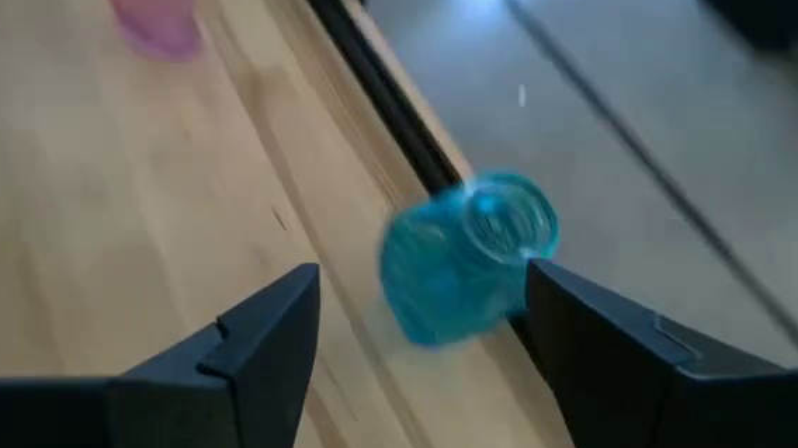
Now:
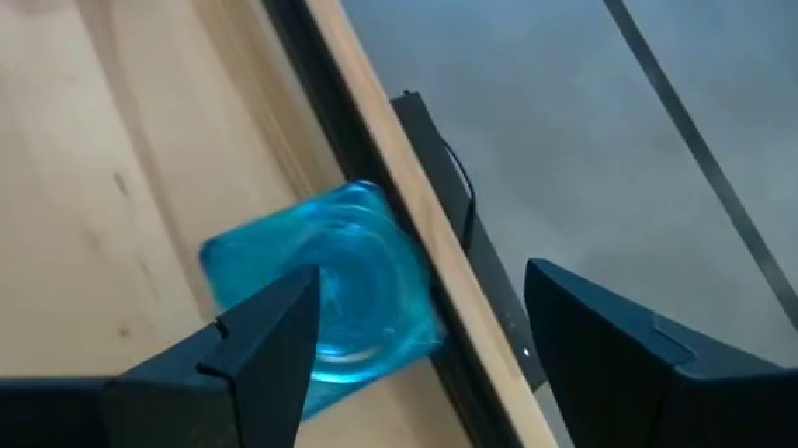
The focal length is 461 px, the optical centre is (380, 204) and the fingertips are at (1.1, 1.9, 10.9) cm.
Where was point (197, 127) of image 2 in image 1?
[328, 175]
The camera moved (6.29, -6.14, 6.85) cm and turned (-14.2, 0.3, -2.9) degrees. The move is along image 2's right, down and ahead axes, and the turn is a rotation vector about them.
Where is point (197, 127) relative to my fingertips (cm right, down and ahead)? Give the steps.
In image 1: (328, 175)
Lens distortion: small
With the camera's turn undone = (328, 175) rotated by (14.2, -0.3, 2.9) degrees = (328, 53)
Shift in x = 328 - 197 = 131 px
Pixels from centre = 328 - 380 = -52 px
Depth = (focal length * move right - pixels from centre * move ahead) / shift = (461 * 6.29 - (-52) * 6.85) / 131 = (2899.69 - (-356.2)) / 131 = 3255.89 / 131 = 24.9 cm
Right of the camera = (x - centre x) * depth / focal length = (197 - 380) * 24.9 / 461 = -9.9 cm
Down from the camera = (y - centre y) * depth / focal length = (127 - 204) * 24.9 / 461 = -4.2 cm
Offset = (right, down, depth) - fingertips = (-9.9, -4.2, 24.9) - (1.1, 1.9, 10.9) = (-11.0, -6.1, 14.0) cm
Would the fingertips close on that exact spot? no
